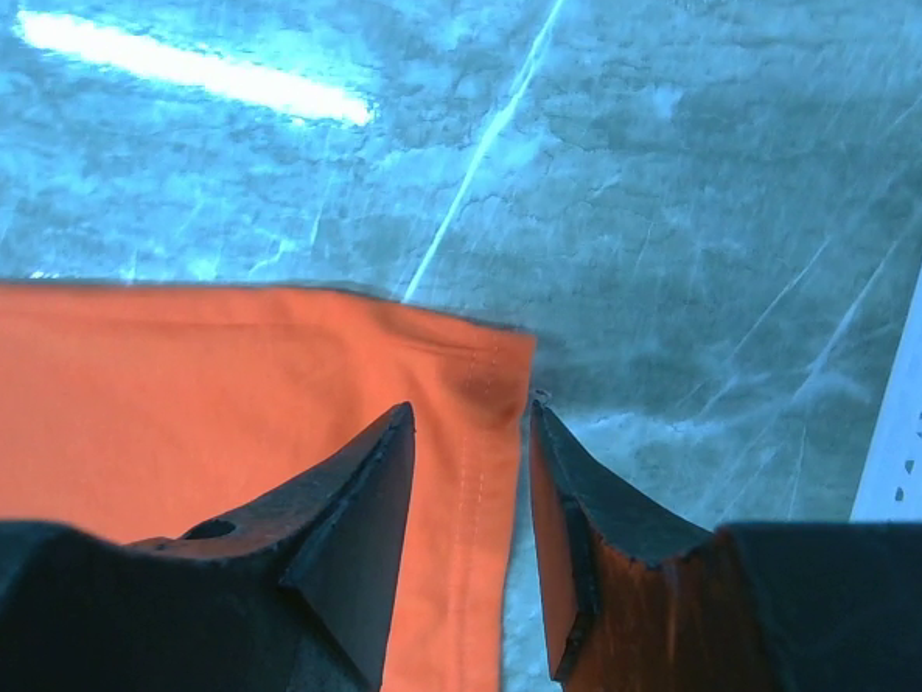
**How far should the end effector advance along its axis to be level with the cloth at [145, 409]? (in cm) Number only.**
2.4

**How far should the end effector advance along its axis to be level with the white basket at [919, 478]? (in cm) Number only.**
0.7

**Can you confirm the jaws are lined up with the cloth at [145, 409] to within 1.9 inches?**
no

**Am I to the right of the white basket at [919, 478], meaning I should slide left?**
no

